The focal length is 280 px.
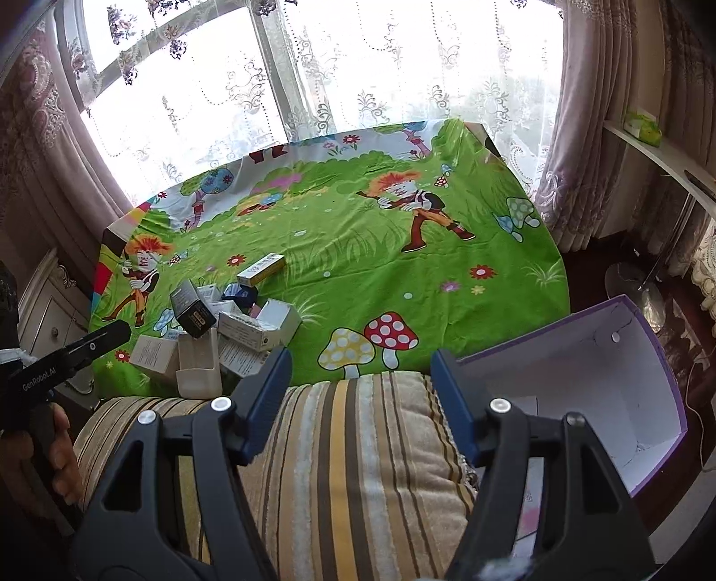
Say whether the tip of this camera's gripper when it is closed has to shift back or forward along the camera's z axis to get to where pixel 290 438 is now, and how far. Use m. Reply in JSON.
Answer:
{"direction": "forward", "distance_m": 0.048}

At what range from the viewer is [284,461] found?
15.7 cm

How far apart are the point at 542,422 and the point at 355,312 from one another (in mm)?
288

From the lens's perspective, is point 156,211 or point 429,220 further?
point 156,211

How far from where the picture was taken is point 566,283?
12.13 inches

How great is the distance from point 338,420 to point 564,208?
1.090 meters

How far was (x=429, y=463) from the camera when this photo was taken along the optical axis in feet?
0.513

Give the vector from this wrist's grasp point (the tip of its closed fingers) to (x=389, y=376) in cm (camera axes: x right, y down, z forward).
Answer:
(2.6, 6.0, 12.9)

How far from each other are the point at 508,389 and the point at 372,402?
0.208 meters

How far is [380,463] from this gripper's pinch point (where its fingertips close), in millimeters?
92

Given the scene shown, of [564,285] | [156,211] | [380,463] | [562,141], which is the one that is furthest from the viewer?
[562,141]

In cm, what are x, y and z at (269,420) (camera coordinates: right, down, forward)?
(-3.2, 5.0, 8.2)

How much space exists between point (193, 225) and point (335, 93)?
52.4 centimetres

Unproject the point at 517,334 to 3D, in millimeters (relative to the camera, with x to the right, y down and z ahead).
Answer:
(180, 66, 280)

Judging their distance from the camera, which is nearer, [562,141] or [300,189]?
[300,189]

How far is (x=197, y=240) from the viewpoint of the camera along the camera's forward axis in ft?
1.797

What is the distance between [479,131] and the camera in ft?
1.399

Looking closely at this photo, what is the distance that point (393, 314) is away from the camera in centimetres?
33.4

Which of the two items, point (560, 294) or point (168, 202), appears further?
point (168, 202)

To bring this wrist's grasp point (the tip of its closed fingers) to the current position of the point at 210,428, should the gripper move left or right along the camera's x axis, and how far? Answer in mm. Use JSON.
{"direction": "left", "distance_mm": 45}

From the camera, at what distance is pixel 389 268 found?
15.08 inches

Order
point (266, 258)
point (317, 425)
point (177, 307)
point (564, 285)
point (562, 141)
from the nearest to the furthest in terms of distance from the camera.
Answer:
point (317, 425) < point (177, 307) < point (564, 285) < point (266, 258) < point (562, 141)

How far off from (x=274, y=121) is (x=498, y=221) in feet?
2.251

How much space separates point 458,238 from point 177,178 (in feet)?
2.774

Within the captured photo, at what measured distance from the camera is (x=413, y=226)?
1.428ft

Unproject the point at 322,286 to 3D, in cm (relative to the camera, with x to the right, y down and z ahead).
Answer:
(-5.6, 1.2, 38.4)

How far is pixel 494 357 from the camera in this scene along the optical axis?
11.05 inches
